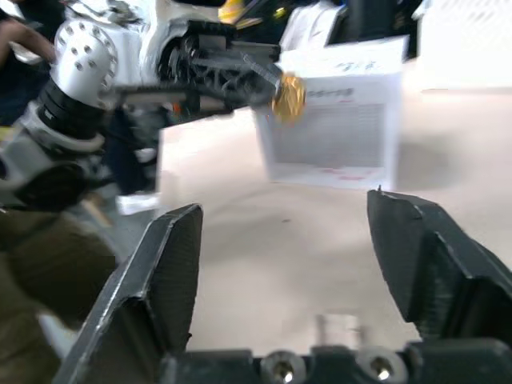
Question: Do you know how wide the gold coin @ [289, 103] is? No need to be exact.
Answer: 13 mm.

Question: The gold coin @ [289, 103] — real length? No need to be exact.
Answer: 21 mm.

